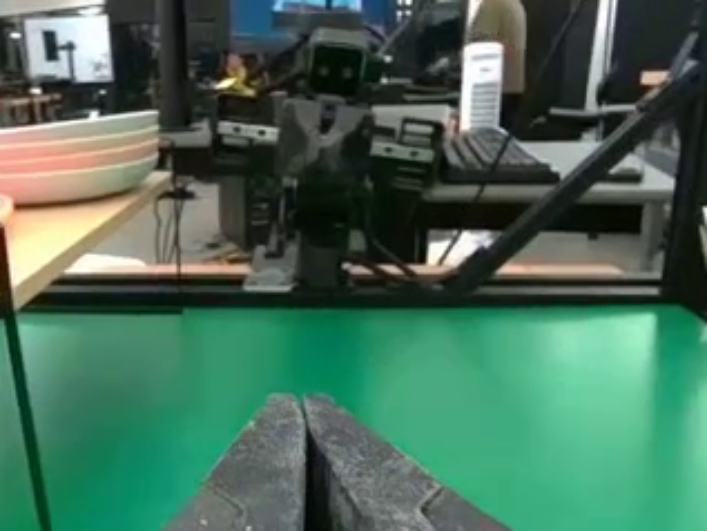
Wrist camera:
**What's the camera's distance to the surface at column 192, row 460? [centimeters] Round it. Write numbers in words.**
Forty-six centimetres

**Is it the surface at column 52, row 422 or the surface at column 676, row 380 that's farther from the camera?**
The surface at column 676, row 380

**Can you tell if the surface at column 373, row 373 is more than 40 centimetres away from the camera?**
Yes

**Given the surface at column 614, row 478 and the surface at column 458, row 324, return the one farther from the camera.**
The surface at column 458, row 324

